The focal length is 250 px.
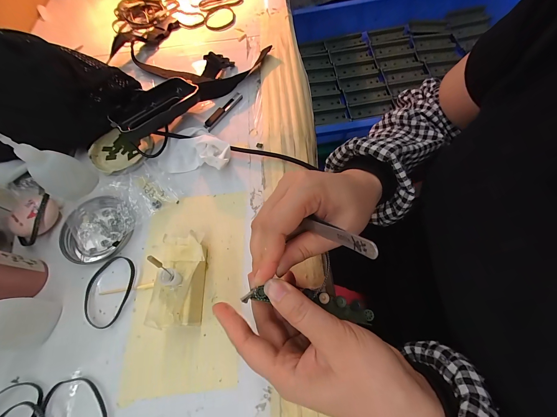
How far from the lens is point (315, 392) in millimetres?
151

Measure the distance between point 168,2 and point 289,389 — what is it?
63.5 cm

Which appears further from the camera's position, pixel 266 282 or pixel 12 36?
pixel 12 36

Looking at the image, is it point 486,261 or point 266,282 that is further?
point 486,261

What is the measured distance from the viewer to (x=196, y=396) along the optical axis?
21.7 cm

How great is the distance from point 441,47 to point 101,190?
30.15 inches

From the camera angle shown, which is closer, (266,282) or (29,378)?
(266,282)

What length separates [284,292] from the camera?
16.9 centimetres

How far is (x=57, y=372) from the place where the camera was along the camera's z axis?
0.23m

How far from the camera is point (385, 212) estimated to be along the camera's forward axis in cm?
25.2

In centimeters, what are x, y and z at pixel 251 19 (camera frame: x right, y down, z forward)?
(-4.8, -33.0, 43.1)

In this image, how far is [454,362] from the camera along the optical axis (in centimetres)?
17.0

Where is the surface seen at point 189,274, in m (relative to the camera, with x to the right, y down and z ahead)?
(-0.082, 0.061, 0.227)

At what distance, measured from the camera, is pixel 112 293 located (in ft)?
0.84

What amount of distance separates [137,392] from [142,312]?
0.07 m

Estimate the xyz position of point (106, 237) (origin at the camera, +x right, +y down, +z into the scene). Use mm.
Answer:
(-193, 32, 277)

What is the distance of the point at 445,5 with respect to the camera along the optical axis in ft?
2.00

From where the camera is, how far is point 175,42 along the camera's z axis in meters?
0.42

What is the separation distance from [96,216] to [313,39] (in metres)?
0.62

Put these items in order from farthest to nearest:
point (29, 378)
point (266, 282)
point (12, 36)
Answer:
point (12, 36) → point (29, 378) → point (266, 282)

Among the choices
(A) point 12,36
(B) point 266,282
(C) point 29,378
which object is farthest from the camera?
(A) point 12,36

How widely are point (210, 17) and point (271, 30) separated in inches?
5.30

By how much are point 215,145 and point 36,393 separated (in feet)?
0.96
